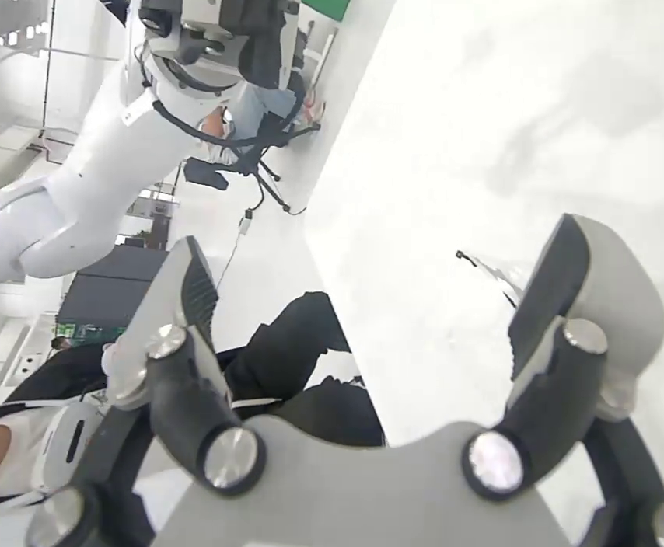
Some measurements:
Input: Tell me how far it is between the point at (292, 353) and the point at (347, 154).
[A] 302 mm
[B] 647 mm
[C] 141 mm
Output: B
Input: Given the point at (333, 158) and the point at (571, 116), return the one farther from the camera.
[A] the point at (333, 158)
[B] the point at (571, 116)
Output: A
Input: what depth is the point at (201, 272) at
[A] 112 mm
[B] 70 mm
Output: A
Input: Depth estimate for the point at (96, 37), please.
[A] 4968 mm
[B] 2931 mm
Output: A
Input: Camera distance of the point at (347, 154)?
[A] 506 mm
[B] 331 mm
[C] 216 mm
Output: A
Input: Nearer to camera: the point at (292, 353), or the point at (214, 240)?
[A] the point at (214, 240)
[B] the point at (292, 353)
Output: B
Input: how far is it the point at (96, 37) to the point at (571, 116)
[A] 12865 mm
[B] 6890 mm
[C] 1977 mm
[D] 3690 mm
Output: B
